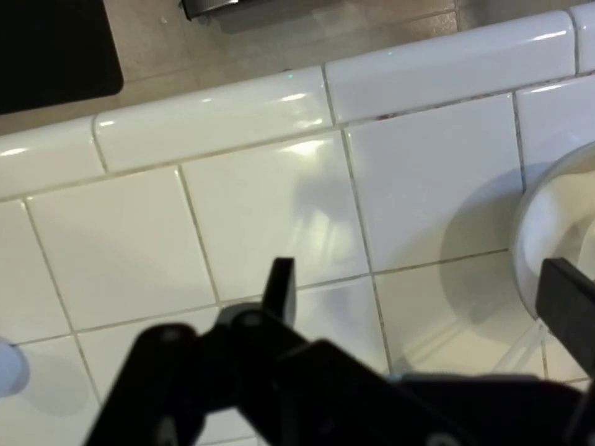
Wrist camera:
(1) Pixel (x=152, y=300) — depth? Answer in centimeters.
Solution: Approximately 33.7 centimeters
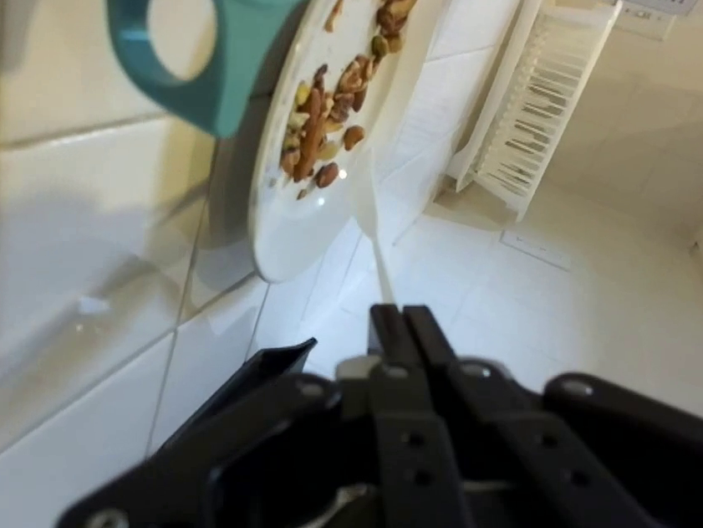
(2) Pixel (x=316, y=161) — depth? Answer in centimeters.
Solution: Approximately 34.4 centimeters
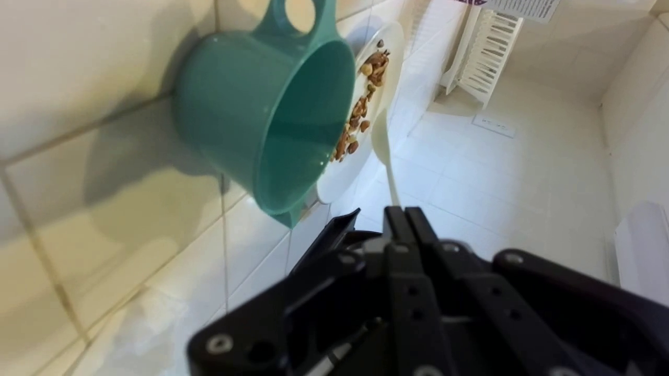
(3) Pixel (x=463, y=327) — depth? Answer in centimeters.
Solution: Approximately 9.4 centimeters
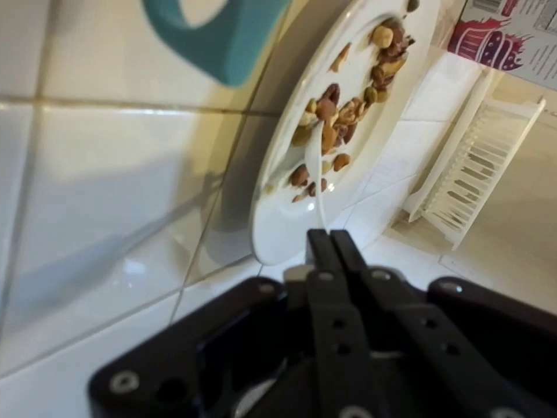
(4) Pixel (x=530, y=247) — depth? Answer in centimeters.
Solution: Approximately 132.3 centimeters
